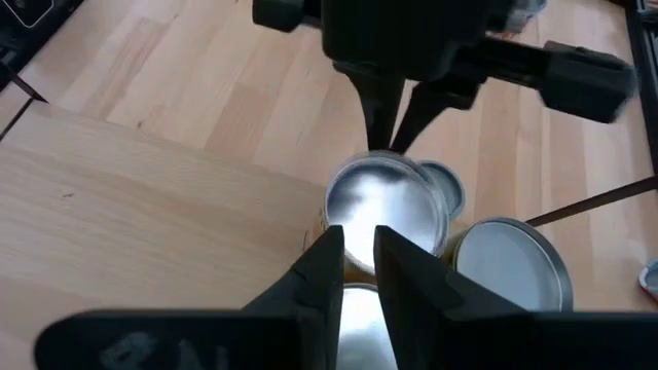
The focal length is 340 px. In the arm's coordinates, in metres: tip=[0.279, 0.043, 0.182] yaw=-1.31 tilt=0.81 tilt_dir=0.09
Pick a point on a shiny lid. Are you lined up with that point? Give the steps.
Shiny lid: at (362, 315)
Spot straight below the gripper: (298, 300)
Offset right in the picture ≈ 0.015 m
Offset up in the picture ≈ -0.020 m
Picture right, in the arm's axes = (cos(yaw), sin(yaw)) = (cos(-1.31), sin(-1.31)) = (0.258, -0.966)
Picture up, in the arm's axes = (-sin(yaw), cos(yaw)) = (0.966, 0.258)
Move = offset right × picture right + offset up × picture up = 0.015 × (0.258, -0.966) + (-0.020) × (0.966, 0.258) = (-0.015, -0.020) m
Goal = tip + move = (0.279, 0.043) + (-0.015, -0.020) = (0.264, 0.023) m
Distance to move = √((-0.015)² + (-0.020)²) = 0.025 m
Lined up (within 0.02 m)? 0.025 ≥ 0.02, so no
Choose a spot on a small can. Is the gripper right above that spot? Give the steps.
Small can: at (499, 253)
Spot straight below the gripper: (298, 300)
Offset right in the picture ≈ 0.097 m
Offset up in the picture ≈ 0.014 m
Picture right, in the arm's axes = (cos(yaw), sin(yaw)) = (cos(-1.31), sin(-1.31)) = (0.258, -0.966)
Picture up, in the arm's axes = (-sin(yaw), cos(yaw)) = (0.966, 0.258)
Move = offset right × picture right + offset up × picture up = 0.097 × (0.258, -0.966) + 0.014 × (0.966, 0.258) = (0.039, -0.090) m
Goal = tip + move = (0.279, 0.043) + (0.039, -0.090) = (0.318, -0.047) m
Distance to move = √(0.039² + (-0.090)²) = 0.098 m
Lined up (within 0.02 m)? 0.098 ≥ 0.02, so no
